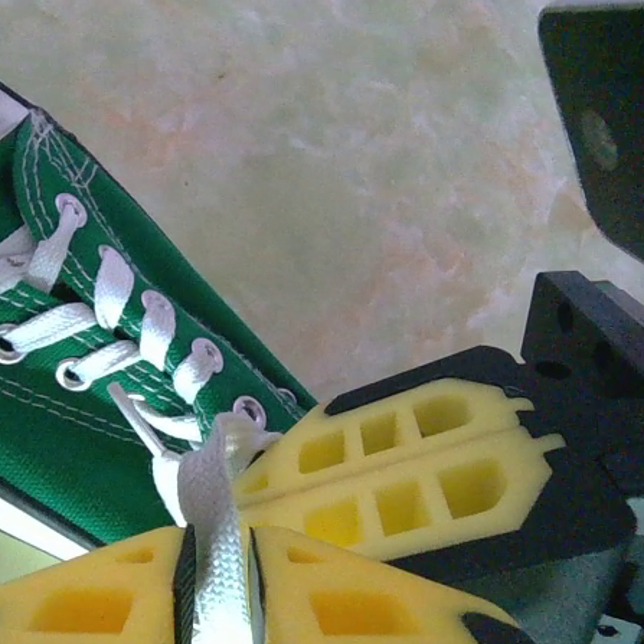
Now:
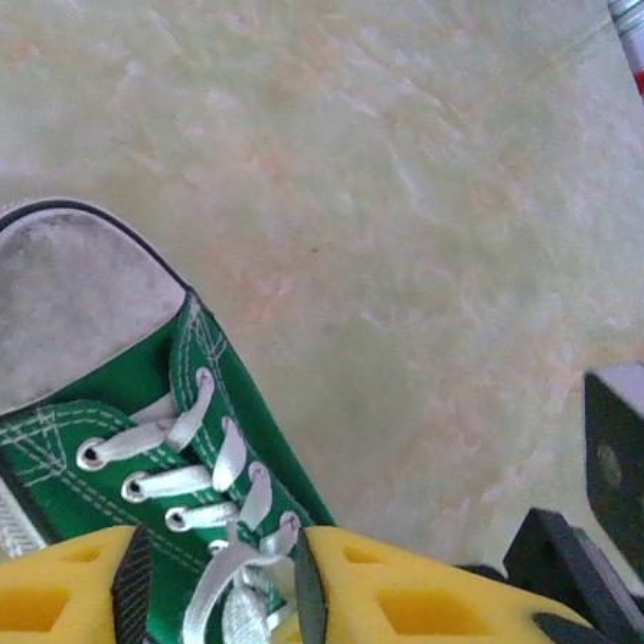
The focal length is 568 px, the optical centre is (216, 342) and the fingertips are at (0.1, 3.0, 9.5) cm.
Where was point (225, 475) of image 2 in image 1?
[111, 308]
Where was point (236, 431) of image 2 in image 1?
[121, 259]
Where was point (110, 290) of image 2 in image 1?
out of view
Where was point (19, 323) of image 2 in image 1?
out of view
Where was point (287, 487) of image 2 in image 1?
[199, 318]
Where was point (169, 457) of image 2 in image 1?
[36, 299]
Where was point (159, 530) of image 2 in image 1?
[54, 393]
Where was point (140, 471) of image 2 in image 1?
[6, 324]
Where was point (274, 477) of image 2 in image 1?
[178, 306]
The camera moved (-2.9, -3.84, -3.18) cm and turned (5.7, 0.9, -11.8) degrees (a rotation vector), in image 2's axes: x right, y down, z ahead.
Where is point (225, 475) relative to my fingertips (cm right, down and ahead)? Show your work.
Match in image 1: (111, 308)
Lens distortion: small
Corrected for the turn = (111, 308) rotated by (-5.7, -0.9, 11.8) degrees = (106, 342)
Disparity in y = 342 − 475 = -133 px
Pixels from centre = 342 − 342 = 0 px
Depth = (focal length × move down − pixels from centre × move ahead) / disparity = (568 × (-3.84) − 0 × (-3.18)) / (-133) = (-2181.12 − 0) / (-133) = -2181.12 / (-133) = 16.4 cm
Right of the camera = (x − centre x) × depth / focal length = (225 − 216) × 16.4 / 568 = 0.3 cm
Down from the camera = (y − centre y) × depth / focal length = (475 − 342) × 16.4 / 568 = 3.8 cm
From the fingertips = (right, down, depth) − fingertips = (0.3, 3.8, 16.4) − (0.1, 3.0, 9.5) = (0.2, 0.8, 6.9) cm
Would closing now pinch that exact spot? no
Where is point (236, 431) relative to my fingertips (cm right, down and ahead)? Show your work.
Match in image 1: (121, 259)
Lens distortion: small
Corrected for the turn = (121, 259) rotated by (-5.7, -0.9, 11.8) degrees = (126, 297)
Disparity in y = 297 − 431 = -134 px
Pixels from centre = 297 − 342 = -45 px
Depth = (focal length × move down − pixels from centre × move ahead) / disparity = (568 × (-3.84) − (-45) × (-3.18)) / (-134) = (-2181.12 − 143.1) / (-134) = -2324.22 / (-134) = 17.3 cm
Right of the camera = (x − centre x) × depth / focal length = (236 − 216) × 17.3 / 568 = 0.6 cm
Down from the camera = (y − centre y) × depth / focal length = (431 − 342) × 17.3 / 568 = 2.7 cm
From the fingertips = (right, down, depth) − fingertips = (0.6, 2.7, 17.3) − (0.1, 3.0, 9.5) = (0.5, -0.3, 7.8) cm
Would closing now pinch that exact spot? no
